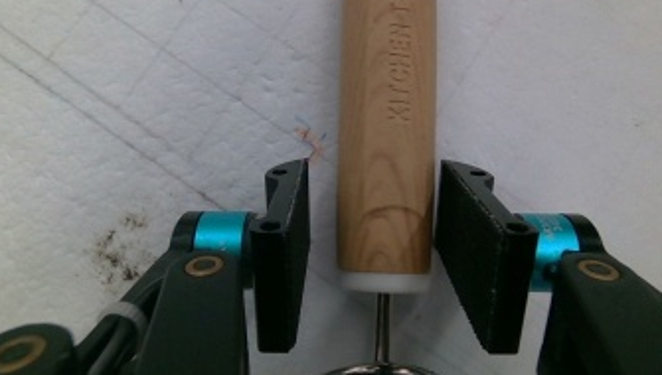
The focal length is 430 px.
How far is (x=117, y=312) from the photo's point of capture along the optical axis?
0.064 m

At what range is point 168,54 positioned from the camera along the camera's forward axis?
114mm

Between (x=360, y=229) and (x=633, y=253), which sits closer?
(x=360, y=229)

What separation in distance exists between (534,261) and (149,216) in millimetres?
90

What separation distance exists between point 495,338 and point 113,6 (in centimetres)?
12.2

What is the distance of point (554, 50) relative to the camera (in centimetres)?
11.5

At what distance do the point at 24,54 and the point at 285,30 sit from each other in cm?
7.0

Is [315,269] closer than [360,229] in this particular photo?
No

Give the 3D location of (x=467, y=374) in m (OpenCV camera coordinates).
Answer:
(0.034, 0.047, 0.109)

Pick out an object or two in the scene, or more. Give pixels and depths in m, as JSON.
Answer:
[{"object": "small metal strainer", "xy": [386, 87], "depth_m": 0.089}]

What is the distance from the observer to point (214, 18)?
115 millimetres

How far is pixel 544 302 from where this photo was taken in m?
0.097

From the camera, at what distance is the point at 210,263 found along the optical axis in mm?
67

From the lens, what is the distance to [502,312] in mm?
71

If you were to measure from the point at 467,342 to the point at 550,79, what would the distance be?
73 mm

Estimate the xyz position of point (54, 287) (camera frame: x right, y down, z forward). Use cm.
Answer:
(-7.0, 2.5, 10.9)

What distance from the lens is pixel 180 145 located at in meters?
0.112
